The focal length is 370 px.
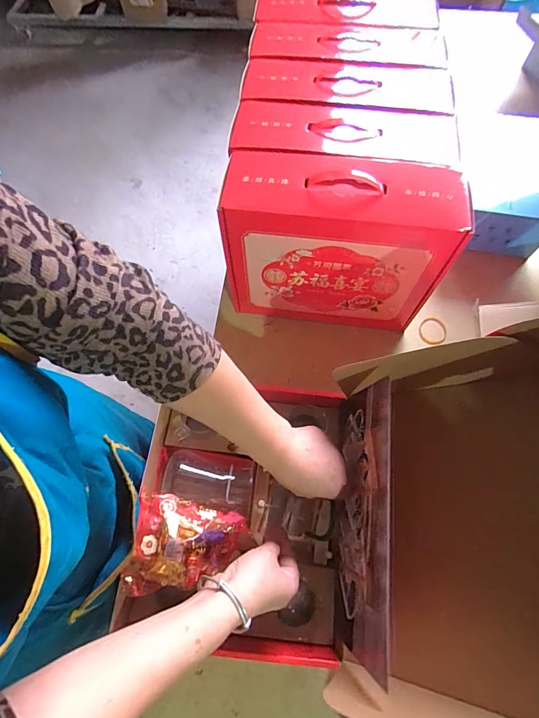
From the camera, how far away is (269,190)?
51.6cm

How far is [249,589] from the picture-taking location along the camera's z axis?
379 millimetres

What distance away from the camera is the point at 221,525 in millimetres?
483

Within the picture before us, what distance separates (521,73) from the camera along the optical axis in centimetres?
105.2

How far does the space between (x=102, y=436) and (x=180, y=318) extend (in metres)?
0.232

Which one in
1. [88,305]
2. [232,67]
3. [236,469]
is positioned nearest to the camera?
[88,305]

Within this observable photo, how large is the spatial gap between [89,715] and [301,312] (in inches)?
23.38

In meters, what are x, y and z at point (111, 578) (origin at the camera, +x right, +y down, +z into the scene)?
(-0.183, 0.256, 0.432)

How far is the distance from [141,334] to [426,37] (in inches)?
41.41

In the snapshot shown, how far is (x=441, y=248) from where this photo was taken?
51.4cm

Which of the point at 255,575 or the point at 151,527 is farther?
the point at 151,527

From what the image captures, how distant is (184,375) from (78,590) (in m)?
0.273

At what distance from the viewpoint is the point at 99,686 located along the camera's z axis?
0.929ft

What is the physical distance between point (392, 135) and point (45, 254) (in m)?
0.526

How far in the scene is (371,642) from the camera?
37.5 cm

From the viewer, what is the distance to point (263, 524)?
0.572 metres

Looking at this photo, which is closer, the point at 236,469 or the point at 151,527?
the point at 151,527

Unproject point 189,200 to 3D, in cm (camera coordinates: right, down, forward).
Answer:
(-39.9, -78.9, 184.5)

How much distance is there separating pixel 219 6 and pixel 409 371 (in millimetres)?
2733

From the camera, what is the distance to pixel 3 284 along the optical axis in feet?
0.710

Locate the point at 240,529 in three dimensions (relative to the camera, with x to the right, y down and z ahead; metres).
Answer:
(-0.038, 0.228, 0.498)

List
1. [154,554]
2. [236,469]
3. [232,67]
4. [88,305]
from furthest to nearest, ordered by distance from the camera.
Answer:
[232,67]
[236,469]
[154,554]
[88,305]

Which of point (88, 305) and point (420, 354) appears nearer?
point (88, 305)
